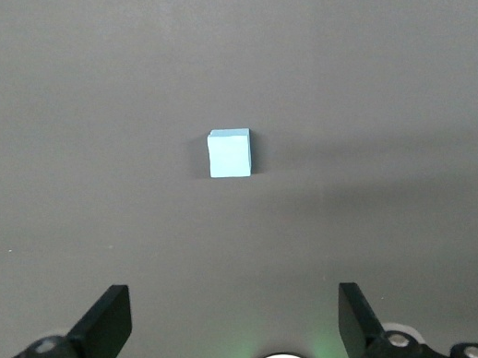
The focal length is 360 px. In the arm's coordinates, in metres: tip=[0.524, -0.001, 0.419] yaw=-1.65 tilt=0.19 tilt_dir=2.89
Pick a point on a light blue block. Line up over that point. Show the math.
Light blue block: pixel (230, 153)
Spot straight below the gripper: (260, 137)
Gap right in the picture ≈ -0.042 m
Gap up in the picture ≈ -0.012 m
Picture right, in the arm's axes = (cos(yaw), sin(yaw)) = (cos(-1.65), sin(-1.65)) = (-0.079, -0.997)
Picture up, in the arm's axes = (-sin(yaw), cos(yaw)) = (0.997, -0.079)
Move = gap right × picture right + gap up × picture up = -0.042 × (-0.079, -0.997) + (-0.012) × (0.997, -0.079) = (-0.009, 0.043) m
Goal = tip + move = (0.524, -0.001) + (-0.009, 0.043) = (0.515, 0.042) m
Length of the move = √((-0.009)² + 0.043²) = 0.044 m
Already lined up (within 0.02 m)? 0.044 ≥ 0.02, so no
